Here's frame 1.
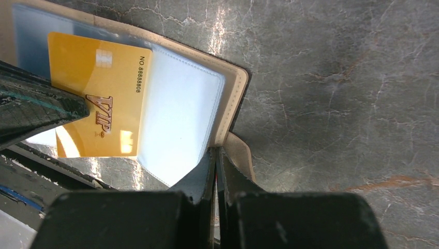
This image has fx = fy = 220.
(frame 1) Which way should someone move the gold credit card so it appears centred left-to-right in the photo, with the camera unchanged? Right.
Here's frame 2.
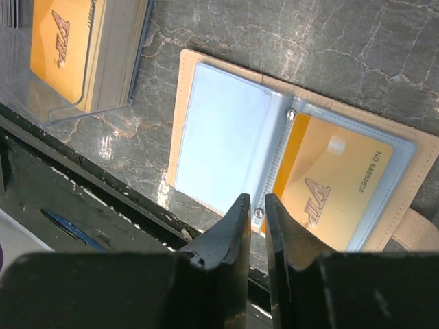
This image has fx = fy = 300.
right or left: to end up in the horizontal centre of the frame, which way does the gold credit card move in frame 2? Left.
